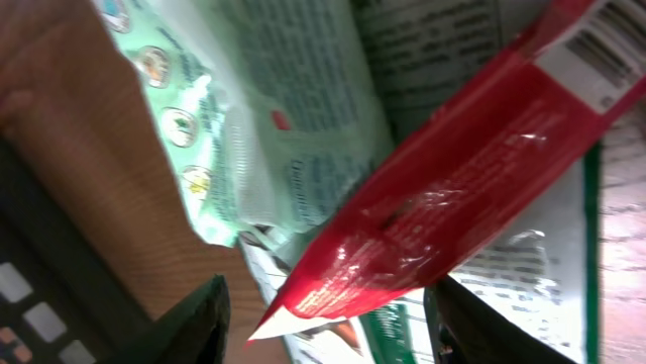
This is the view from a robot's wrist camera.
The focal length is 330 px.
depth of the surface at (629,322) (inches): 3.7
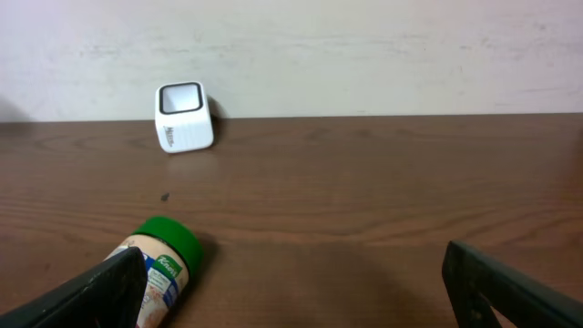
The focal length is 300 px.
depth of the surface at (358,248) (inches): 12.1
